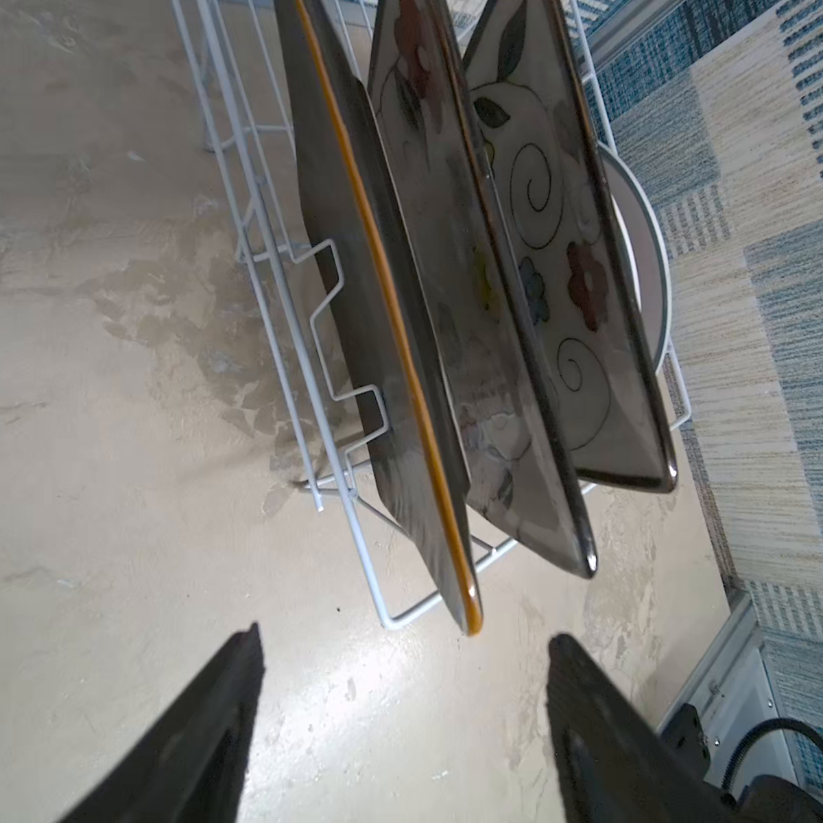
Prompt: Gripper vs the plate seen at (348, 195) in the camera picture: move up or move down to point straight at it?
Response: up

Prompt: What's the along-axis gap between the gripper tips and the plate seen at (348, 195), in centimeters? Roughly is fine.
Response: 8cm

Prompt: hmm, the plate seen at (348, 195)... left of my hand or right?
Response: left

